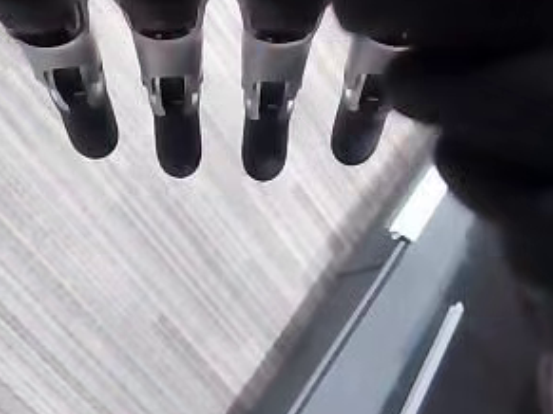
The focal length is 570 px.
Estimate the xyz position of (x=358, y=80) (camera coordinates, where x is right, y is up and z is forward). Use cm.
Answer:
(1.9, 2.9, 14.6)

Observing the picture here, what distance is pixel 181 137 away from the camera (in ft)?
0.584

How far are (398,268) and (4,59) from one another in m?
0.505

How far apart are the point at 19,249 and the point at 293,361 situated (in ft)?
1.160

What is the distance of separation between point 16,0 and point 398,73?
65 mm

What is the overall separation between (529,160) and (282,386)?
655mm

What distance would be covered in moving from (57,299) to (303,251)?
0.367 metres

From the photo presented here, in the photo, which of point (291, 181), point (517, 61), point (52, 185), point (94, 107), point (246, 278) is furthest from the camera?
point (291, 181)

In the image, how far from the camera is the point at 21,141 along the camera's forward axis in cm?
61.9

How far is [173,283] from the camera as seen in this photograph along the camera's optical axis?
0.688 meters

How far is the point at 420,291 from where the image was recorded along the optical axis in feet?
2.434

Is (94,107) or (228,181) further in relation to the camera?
(228,181)

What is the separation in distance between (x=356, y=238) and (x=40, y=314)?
19.99 inches

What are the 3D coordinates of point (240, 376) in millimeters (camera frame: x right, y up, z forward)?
(-45, -215, 713)

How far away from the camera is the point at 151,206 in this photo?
698 mm

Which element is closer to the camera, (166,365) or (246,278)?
(166,365)

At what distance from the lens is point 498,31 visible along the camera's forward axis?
6.0 centimetres

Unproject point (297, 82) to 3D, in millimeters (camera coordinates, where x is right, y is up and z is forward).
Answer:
(5, 32, 162)

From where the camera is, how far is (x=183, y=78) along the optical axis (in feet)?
0.514

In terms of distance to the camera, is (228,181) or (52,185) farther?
(228,181)

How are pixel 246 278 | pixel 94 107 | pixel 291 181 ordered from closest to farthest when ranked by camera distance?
pixel 94 107 < pixel 246 278 < pixel 291 181

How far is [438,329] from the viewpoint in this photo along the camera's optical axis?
0.739 metres

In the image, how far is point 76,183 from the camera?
646 mm
